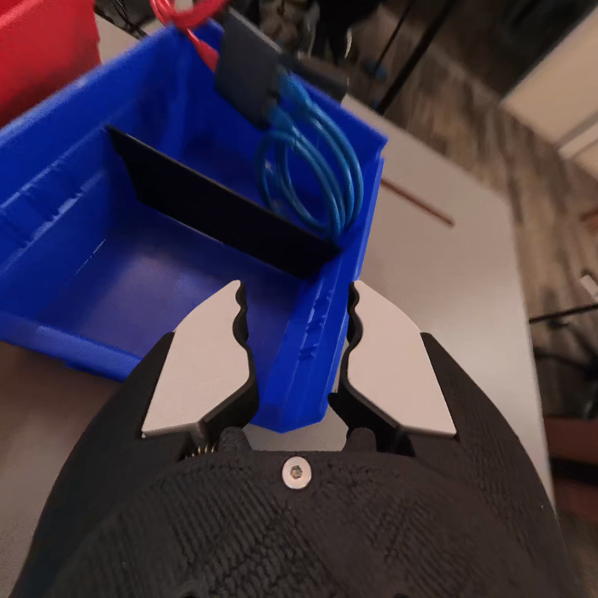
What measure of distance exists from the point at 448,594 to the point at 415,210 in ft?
1.468

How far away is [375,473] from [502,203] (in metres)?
0.671

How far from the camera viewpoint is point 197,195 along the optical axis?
0.206 metres

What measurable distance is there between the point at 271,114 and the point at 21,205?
0.572 feet

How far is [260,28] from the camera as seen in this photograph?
0.334m

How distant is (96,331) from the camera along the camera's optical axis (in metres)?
0.199

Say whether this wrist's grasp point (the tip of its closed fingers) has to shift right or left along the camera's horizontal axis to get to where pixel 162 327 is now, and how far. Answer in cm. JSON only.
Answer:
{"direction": "left", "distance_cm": 11.7}

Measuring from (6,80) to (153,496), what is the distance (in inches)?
10.50

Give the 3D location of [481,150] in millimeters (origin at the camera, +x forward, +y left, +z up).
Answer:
(2278, -1653, 1350)

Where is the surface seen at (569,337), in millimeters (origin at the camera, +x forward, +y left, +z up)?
(1735, -1873, -268)

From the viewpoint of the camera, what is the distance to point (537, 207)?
2282 millimetres

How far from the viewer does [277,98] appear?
191mm

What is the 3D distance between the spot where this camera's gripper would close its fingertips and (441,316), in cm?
28.1

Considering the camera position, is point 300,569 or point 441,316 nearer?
point 300,569

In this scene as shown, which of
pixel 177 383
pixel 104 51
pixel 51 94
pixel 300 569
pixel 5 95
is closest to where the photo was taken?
pixel 300 569

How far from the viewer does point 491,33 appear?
2.550m

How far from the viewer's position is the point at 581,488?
3.786 feet

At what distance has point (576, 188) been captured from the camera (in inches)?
111.38

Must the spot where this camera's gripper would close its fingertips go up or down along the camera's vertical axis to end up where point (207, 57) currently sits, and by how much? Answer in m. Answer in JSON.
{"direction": "up", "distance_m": 0.193}

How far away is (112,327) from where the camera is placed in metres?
0.203

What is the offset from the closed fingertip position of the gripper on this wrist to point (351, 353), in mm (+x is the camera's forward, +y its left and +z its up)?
(-62, -18, -26)

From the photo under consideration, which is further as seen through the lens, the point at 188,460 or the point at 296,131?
the point at 296,131

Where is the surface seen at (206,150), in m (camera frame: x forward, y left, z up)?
(0.296, 0.110, 0.175)

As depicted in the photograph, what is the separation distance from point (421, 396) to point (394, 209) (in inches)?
14.84

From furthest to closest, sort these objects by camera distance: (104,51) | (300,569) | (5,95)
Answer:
(104,51) → (5,95) → (300,569)

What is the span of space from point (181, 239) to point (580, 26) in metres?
4.152

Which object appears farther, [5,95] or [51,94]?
[51,94]
